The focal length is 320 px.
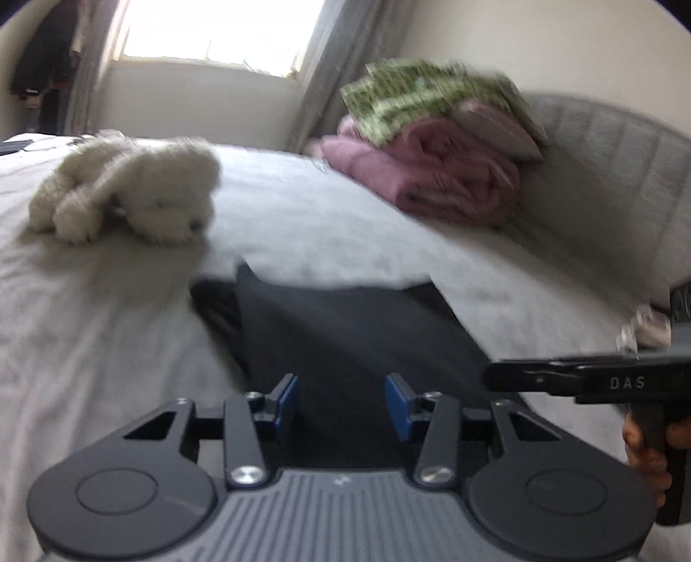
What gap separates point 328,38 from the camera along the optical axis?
5.437ft

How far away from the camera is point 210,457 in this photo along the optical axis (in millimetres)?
144

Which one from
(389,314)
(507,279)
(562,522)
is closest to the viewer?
(562,522)

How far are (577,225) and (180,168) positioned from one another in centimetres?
104.9

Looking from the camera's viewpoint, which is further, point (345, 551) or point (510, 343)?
point (510, 343)

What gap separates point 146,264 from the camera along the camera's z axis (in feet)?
0.903

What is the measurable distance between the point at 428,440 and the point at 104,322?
232mm

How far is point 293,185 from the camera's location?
0.754 m

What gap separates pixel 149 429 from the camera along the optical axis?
0.071m

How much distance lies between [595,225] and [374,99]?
2.731 ft

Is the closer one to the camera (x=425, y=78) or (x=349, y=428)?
(x=349, y=428)

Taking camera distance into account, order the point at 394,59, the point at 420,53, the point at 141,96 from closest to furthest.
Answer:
the point at 141,96 < the point at 420,53 < the point at 394,59

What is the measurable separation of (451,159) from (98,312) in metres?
0.933

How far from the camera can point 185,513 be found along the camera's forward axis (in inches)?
1.63

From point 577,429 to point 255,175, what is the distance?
2.663 ft

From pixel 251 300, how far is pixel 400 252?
0.345 metres

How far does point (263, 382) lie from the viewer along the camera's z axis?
6.88 inches

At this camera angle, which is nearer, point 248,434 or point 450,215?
point 248,434

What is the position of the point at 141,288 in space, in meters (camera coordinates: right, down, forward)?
(-0.174, -0.014, 0.242)

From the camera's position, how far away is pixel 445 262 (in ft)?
1.796

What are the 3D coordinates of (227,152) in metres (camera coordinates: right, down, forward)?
(-0.396, -0.526, 0.984)

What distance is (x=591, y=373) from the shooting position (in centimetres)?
13.9

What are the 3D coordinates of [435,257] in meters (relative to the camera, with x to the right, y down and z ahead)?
(0.166, -0.084, 0.551)
